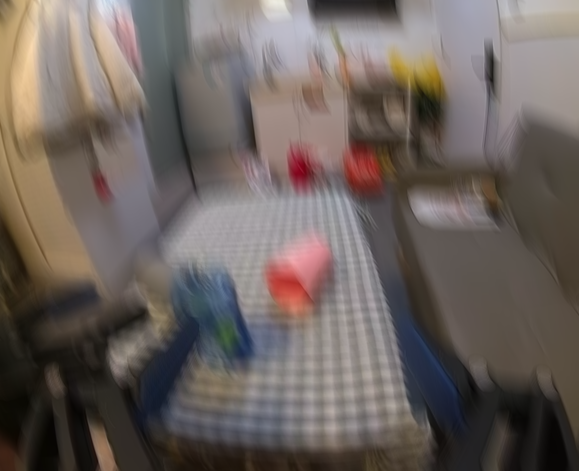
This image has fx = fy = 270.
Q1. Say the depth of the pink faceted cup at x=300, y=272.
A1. 0.321 m

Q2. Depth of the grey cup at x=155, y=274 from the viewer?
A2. 0.336 m

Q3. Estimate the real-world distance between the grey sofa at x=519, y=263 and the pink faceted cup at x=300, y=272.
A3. 0.778 m

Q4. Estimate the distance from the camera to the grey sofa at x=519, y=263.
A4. 0.616 m

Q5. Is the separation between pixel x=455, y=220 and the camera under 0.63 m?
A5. nope

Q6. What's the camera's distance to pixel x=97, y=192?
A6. 1.114 m

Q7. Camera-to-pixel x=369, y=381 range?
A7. 0.239 m

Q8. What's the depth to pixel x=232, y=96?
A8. 1.733 m

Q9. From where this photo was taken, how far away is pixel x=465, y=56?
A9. 1.184 m

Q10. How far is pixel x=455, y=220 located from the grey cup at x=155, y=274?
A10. 0.972 m

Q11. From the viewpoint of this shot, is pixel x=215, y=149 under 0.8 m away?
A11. nope

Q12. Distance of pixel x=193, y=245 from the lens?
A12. 0.509 m

